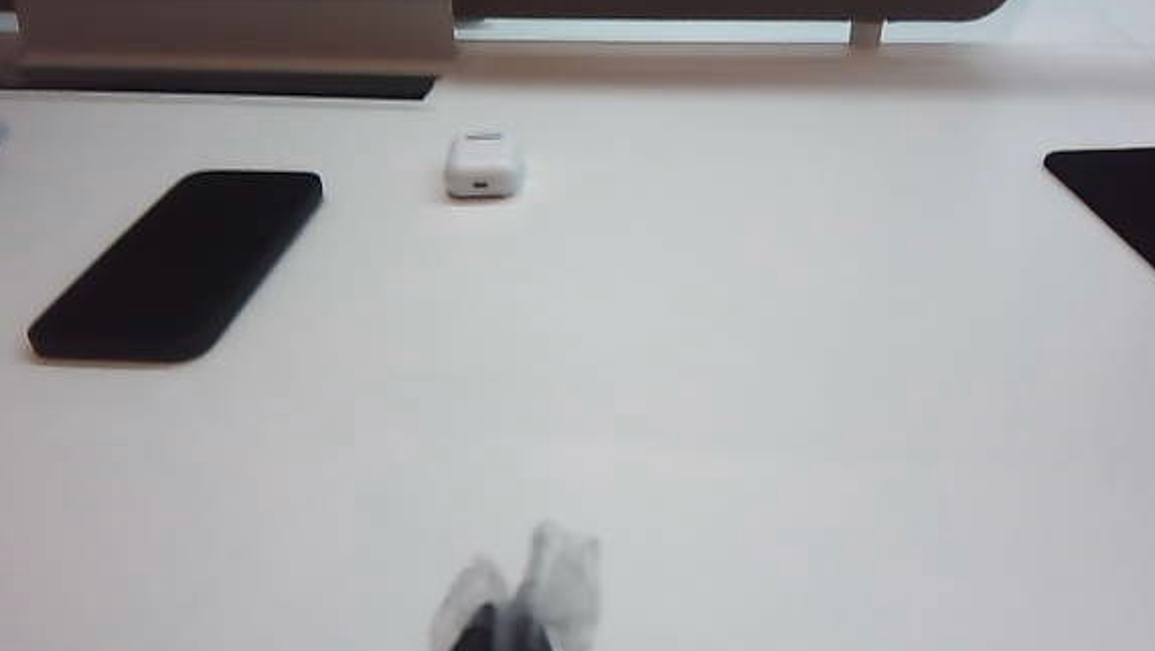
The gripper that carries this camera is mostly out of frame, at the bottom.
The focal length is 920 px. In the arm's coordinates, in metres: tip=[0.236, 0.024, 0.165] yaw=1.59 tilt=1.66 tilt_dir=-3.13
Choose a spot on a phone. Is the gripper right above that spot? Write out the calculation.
Phone: at (183, 266)
Going straight down, the gripper lands: below the picture
Gap right in the picture: about -0.196 m
Gap up in the picture: about 0.323 m
Picture right, in the arm's axes = (cos(yaw), sin(yaw)) = (cos(1.59), sin(1.59)) = (-0.019, 1.000)
Picture up, in the arm's axes = (-sin(yaw), cos(yaw)) = (-1.000, -0.019)
Move = gap right * picture right + gap up * picture up = -0.196 * (-0.019, 1.000) + 0.323 * (-1.000, -0.019) = (-0.319, -0.202) m
Target = tip + move = (0.236, 0.024) + (-0.319, -0.202) = (-0.083, -0.178) m
Length of the move = sqrt((-0.319)^2 + (-0.202)^2) = 0.378 m
Lined up (within 0.02 m)? 0.378 >= 0.02, so no
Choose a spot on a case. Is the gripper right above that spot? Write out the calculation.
Case: at (483, 165)
Going straight down, the gripper lands: below the picture
Gap right in the picture: about -0.062 m
Gap up in the picture: about 0.411 m
Picture right, in the arm's axes = (cos(yaw), sin(yaw)) = (cos(1.59), sin(1.59)) = (-0.019, 1.000)
Picture up, in the arm's axes = (-sin(yaw), cos(yaw)) = (-1.000, -0.019)
Move = gap right * picture right + gap up * picture up = -0.062 * (-0.019, 1.000) + 0.411 * (-1.000, -0.019) = (-0.410, -0.070) m
Target = tip + move = (0.236, 0.024) + (-0.410, -0.070) = (-0.174, -0.046) m
Length of the move = sqrt((-0.410)^2 + (-0.070)^2) = 0.416 m
Lined up (within 0.02 m)? 0.416 >= 0.02, so no
